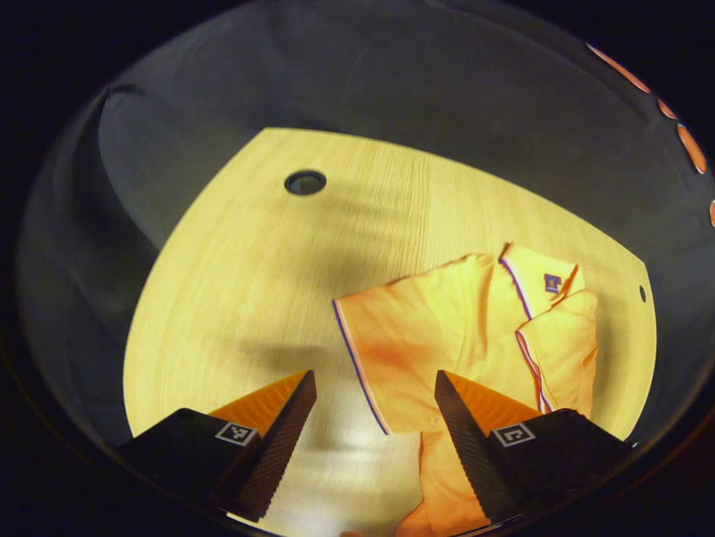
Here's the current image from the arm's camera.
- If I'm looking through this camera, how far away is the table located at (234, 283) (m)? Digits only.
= 0.245
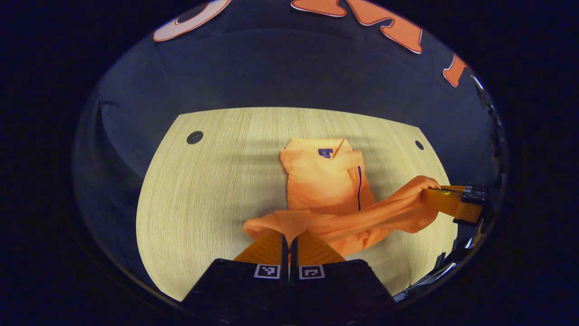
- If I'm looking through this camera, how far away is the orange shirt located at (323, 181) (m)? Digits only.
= 0.312
